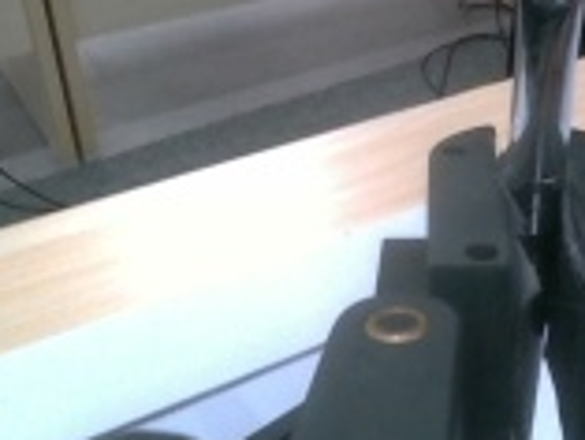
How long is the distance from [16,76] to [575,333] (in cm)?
164.3

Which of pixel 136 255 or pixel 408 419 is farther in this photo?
pixel 136 255

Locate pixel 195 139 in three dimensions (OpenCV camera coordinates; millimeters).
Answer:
(-179, -158, 1620)

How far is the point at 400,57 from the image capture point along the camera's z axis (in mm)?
1864

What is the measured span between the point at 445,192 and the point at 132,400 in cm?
21.9

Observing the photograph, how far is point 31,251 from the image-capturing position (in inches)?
15.18

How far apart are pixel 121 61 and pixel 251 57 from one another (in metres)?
0.278

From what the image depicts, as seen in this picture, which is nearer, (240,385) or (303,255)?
(240,385)

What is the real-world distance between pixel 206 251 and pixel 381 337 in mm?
312

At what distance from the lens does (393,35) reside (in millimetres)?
1936

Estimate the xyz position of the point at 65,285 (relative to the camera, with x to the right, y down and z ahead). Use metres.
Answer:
(-0.093, 0.026, 0.368)

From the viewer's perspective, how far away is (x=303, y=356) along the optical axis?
29.9 cm

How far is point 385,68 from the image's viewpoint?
1.825m

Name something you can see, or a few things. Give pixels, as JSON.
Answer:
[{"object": "makeup brush", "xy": [549, 50]}]

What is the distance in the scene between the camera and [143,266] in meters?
0.374

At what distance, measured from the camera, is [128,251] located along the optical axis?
38.2 cm

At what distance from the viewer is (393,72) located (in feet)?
5.921

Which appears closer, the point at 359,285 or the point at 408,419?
the point at 408,419
